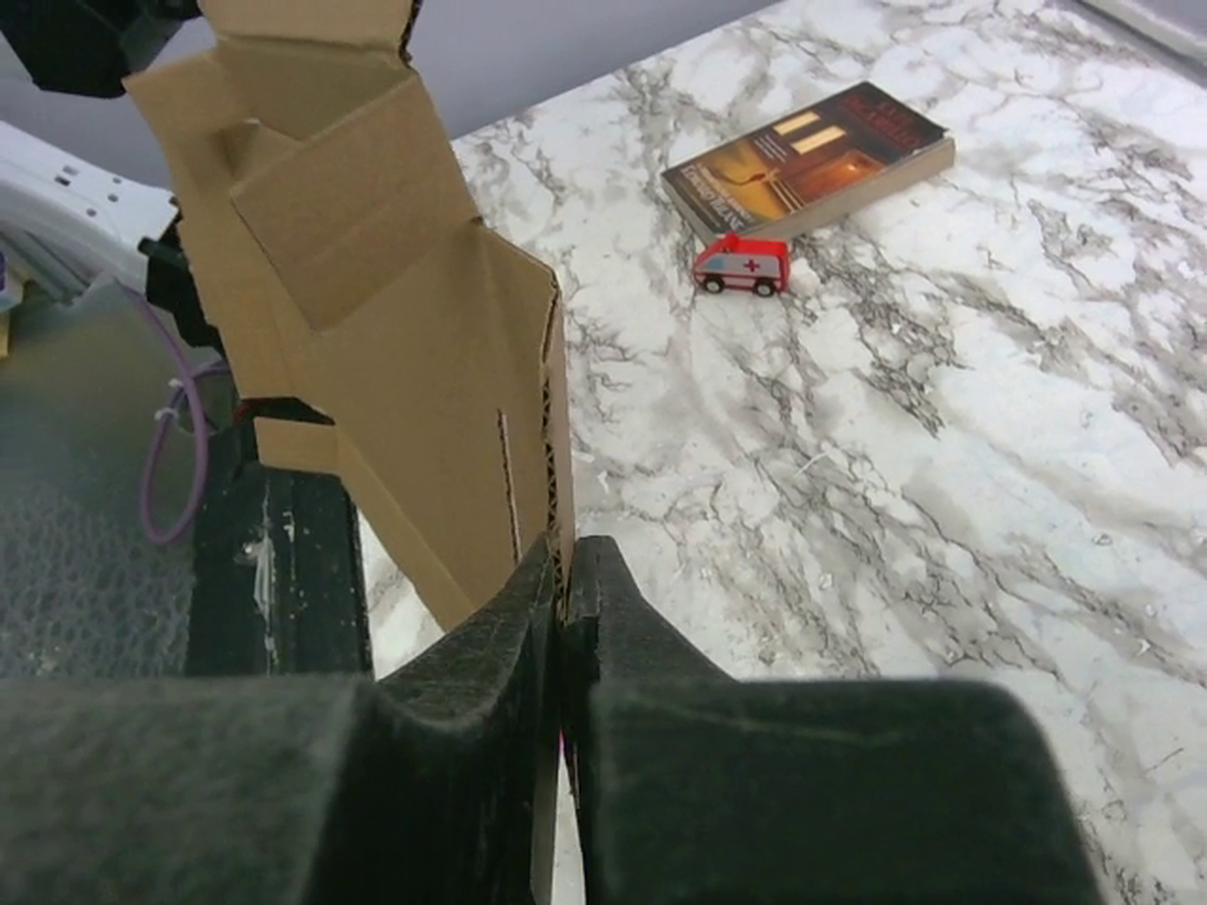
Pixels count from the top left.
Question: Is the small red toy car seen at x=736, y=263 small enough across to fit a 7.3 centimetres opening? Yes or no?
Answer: Yes

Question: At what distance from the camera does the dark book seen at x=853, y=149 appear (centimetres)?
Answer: 58.3 centimetres

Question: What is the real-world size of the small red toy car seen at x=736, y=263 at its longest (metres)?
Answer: 0.067 metres

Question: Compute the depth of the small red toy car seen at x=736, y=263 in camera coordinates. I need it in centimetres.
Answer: 53.4 centimetres

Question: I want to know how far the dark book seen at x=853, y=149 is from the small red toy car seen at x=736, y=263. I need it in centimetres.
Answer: 15.3 centimetres

